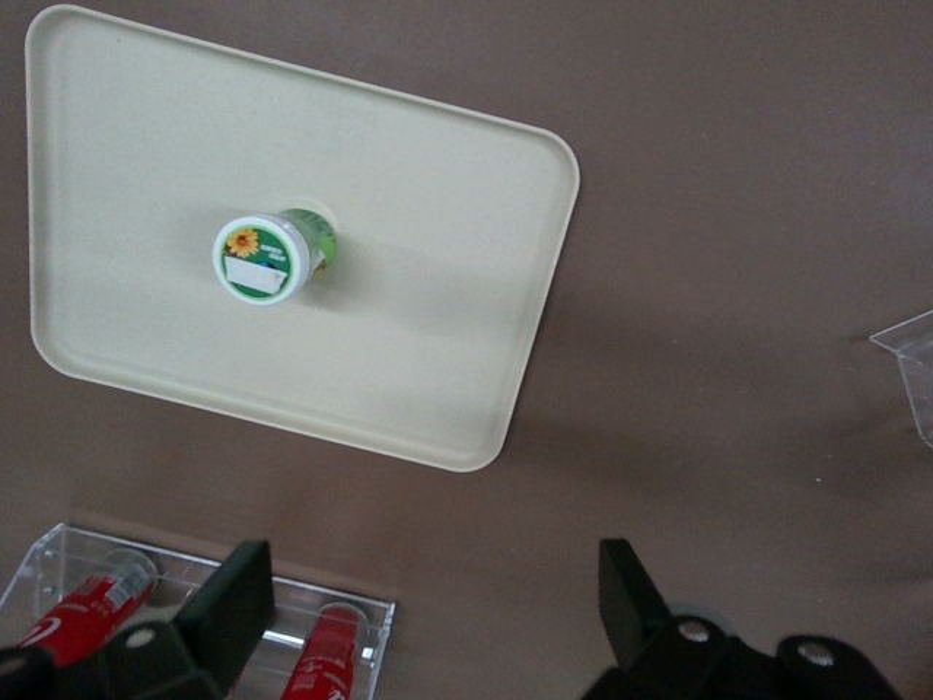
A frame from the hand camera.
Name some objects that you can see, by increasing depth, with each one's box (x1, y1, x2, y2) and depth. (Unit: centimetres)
- red bottle: [19, 548, 157, 666]; 41.2 cm
- beige tray: [26, 6, 579, 471]; 43.6 cm
- red bottle: [281, 604, 369, 700]; 44.0 cm
- clear plastic container: [0, 524, 395, 700]; 50.8 cm

